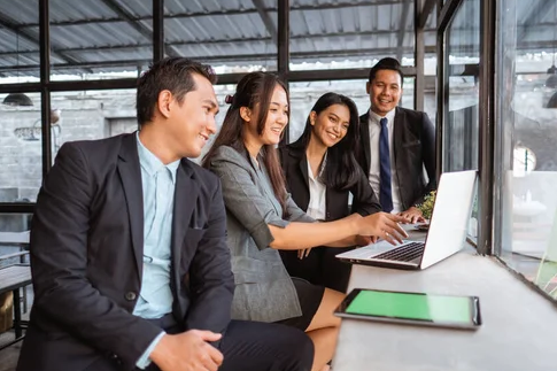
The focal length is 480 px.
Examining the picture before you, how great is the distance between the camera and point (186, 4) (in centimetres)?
444

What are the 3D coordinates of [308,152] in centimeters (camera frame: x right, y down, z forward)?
(15, -17, 244)

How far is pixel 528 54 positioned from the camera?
1.45m

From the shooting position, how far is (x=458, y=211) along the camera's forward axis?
1467mm

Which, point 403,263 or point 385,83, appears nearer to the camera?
point 403,263

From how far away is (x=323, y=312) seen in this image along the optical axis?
177cm

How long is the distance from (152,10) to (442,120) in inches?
108

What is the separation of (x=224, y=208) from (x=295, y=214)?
565mm

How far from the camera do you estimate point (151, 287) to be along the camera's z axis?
52.5 inches

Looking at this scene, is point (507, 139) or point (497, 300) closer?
point (497, 300)

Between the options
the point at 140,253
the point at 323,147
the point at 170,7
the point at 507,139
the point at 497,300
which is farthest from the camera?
the point at 170,7

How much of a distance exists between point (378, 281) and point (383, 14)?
356 cm

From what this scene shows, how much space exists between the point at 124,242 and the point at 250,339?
1.46ft

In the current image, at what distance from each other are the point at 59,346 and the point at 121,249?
0.26 metres

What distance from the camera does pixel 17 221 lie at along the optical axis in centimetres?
475

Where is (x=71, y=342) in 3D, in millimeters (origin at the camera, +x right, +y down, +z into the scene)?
(-495, 377, 1158)

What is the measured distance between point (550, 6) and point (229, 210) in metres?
1.11

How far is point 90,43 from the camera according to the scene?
4787mm

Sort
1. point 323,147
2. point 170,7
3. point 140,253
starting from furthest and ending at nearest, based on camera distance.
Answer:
point 170,7 > point 323,147 > point 140,253

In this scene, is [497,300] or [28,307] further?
[28,307]

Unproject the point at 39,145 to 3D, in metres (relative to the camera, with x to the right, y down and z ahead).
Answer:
(-2.23, -0.37, 4.56)

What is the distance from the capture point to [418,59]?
12.6 feet

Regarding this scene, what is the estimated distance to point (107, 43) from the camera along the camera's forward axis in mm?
4808
